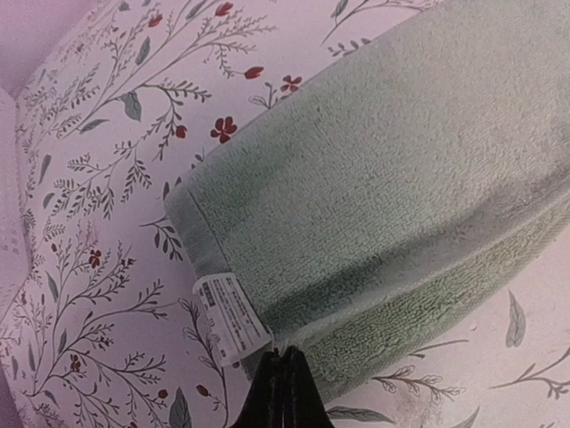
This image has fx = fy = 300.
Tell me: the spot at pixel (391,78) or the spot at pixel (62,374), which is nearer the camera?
The spot at pixel (391,78) and the spot at pixel (62,374) differ in depth, and the closer of them is the spot at pixel (391,78).
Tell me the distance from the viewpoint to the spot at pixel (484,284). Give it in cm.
The camera sees the spot at pixel (484,284) at a depth of 10.9 cm.
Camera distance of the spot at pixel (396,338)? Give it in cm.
The camera is separated from the spot at pixel (396,338) by 11.8 cm.
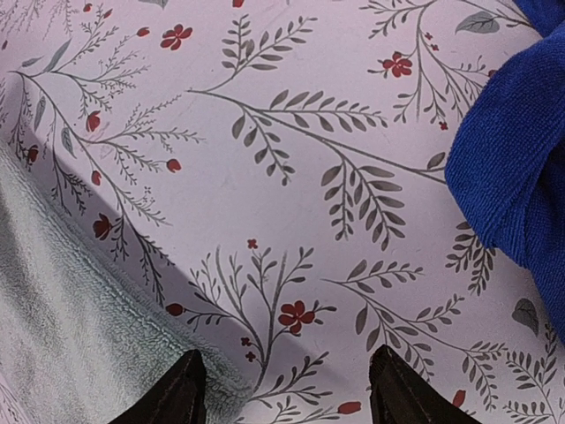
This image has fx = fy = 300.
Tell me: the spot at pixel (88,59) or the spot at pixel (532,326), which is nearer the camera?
The spot at pixel (88,59) and the spot at pixel (532,326) differ in depth, and the closer of them is the spot at pixel (532,326).
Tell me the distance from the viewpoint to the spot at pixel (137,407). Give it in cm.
The camera sees the spot at pixel (137,407) at a depth of 5.7 cm.
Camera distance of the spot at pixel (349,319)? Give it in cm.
The camera is separated from the spot at pixel (349,319) by 10.9 cm.
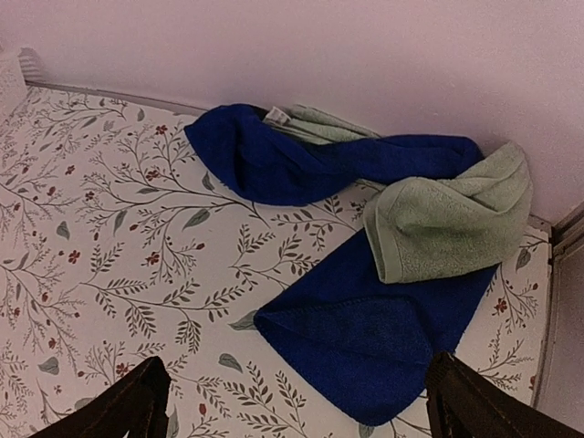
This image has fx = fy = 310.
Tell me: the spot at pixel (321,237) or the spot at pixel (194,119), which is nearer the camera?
The spot at pixel (321,237) and the spot at pixel (194,119) differ in depth, and the closer of them is the spot at pixel (321,237).
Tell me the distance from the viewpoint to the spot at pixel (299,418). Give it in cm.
The camera sees the spot at pixel (299,418) at a depth of 21.1 cm.
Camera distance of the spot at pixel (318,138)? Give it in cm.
The camera is separated from the spot at pixel (318,138) by 31.0 cm.
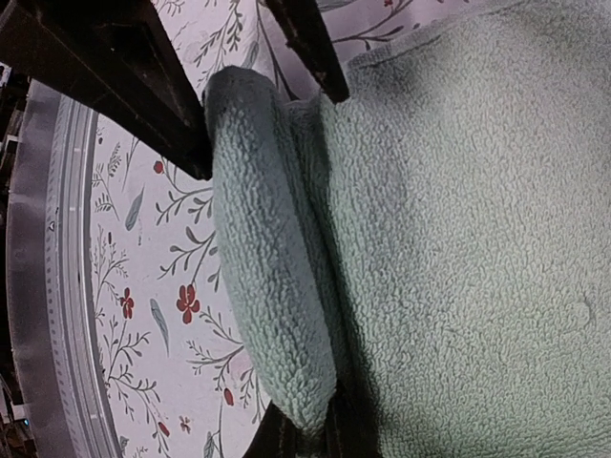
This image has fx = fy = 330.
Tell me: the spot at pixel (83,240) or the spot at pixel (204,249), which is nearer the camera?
The spot at pixel (83,240) and the spot at pixel (204,249) differ in depth, and the closer of them is the spot at pixel (204,249).
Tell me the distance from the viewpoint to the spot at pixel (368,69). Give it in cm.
The camera sees the spot at pixel (368,69) at a depth of 9.3 cm.
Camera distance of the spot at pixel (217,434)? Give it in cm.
The camera is separated from the spot at pixel (217,434) by 13.2 cm.
